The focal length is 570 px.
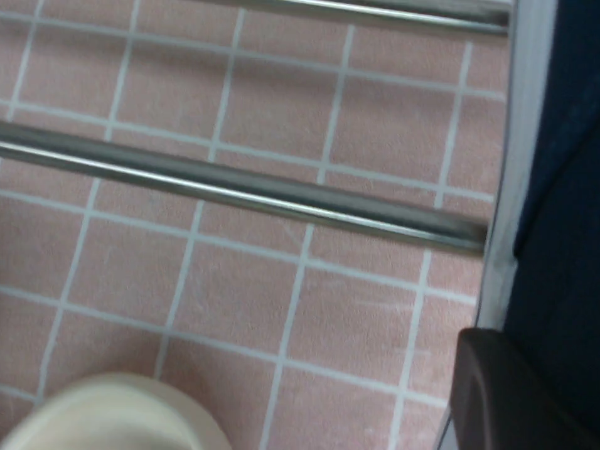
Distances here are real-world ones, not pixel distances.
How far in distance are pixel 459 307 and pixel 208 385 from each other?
0.350 feet

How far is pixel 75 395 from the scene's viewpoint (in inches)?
8.45

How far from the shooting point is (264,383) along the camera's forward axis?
0.232 metres

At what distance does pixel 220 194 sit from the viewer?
173 millimetres

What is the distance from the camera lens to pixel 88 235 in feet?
0.826

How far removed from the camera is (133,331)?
0.794ft

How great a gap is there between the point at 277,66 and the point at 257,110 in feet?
0.071

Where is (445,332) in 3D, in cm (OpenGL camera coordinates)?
(5.7, -4.3, -22.8)

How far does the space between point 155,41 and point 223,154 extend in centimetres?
6.4

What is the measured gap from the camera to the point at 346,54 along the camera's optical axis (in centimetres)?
25.1

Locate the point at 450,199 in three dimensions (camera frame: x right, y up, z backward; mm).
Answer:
(61, 10, -237)

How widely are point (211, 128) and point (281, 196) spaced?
9.5 centimetres

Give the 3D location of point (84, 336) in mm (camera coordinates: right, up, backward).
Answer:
(-94, -49, -244)

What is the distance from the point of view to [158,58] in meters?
0.260

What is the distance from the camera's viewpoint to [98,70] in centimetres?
26.2

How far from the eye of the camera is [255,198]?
171 millimetres

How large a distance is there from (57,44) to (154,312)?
0.448ft
